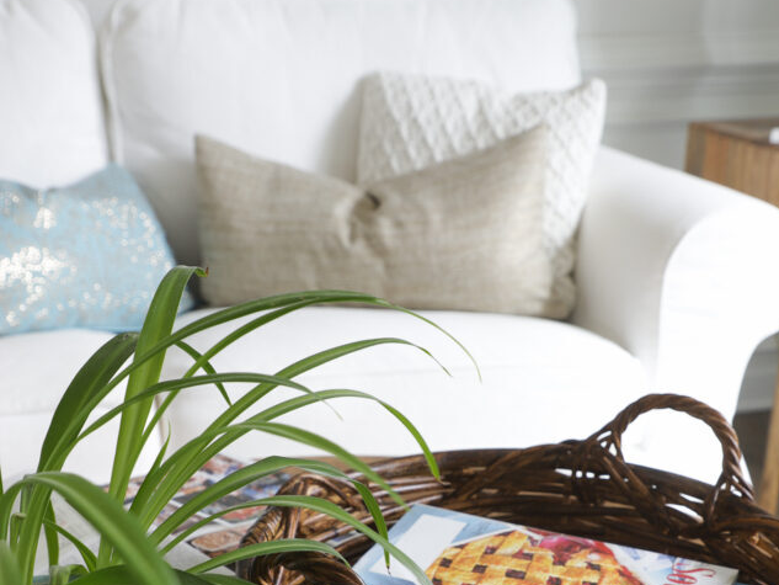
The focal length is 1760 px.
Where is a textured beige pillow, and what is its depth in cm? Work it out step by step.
Location: (379, 230)
Opposite edges: (201, 225), (542, 235)
Span in pixels = sqrt((542 - 201)^2 + (235 - 225)^2) = 341 px
Actual span ≈ 50.0 cm
Depth = focal length * actual span / span in pixels = 1760 * 50.0 / 341 = 258.1 cm
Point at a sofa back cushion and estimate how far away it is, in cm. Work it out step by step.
Location: (303, 72)
Opposite edges: (108, 110), (574, 17)
Span in pixels = sqrt((574 - 108)^2 + (110 - 17)^2) = 475 px
Actual span ≈ 73.9 cm
Depth = focal length * actual span / span in pixels = 1760 * 73.9 / 475 = 273.8 cm
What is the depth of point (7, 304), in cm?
247.1
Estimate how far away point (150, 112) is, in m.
2.721
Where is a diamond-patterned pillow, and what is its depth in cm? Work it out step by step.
Location: (484, 123)
Opposite edges: (364, 91), (586, 185)
Span in pixels = sqrt((586 - 364)^2 + (185 - 91)^2) = 241 px
Actual span ≈ 36.8 cm
Depth = focal length * actual span / span in pixels = 1760 * 36.8 / 241 = 268.7 cm
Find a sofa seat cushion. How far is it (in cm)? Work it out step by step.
Location: (415, 383)
Opposite edges: (171, 371), (644, 379)
Span in pixels = sqrt((644 - 171)^2 + (379 - 371)^2) = 473 px
Actual span ≈ 64.2 cm
Depth = focal length * actual span / span in pixels = 1760 * 64.2 / 473 = 238.9 cm
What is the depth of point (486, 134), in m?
2.685
